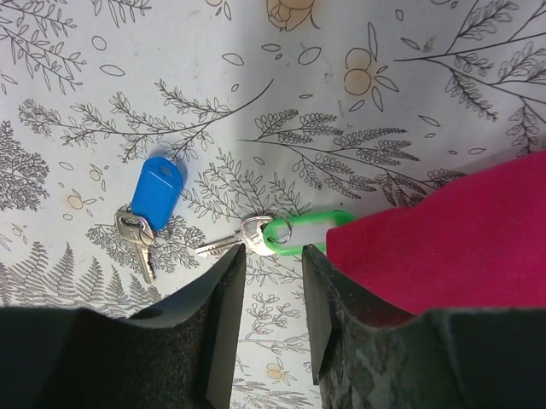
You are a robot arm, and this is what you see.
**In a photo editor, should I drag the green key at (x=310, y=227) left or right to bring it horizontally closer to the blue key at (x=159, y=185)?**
left

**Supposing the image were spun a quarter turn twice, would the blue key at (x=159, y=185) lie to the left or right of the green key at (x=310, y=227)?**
right

